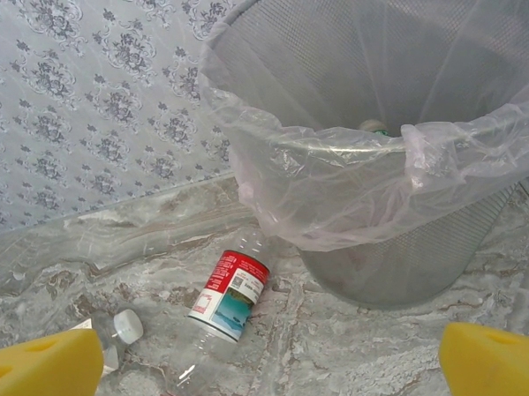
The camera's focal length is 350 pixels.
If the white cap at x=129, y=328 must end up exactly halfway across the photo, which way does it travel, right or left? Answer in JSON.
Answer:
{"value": "right"}
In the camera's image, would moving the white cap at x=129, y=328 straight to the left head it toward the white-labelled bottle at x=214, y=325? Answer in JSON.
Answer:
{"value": "no"}
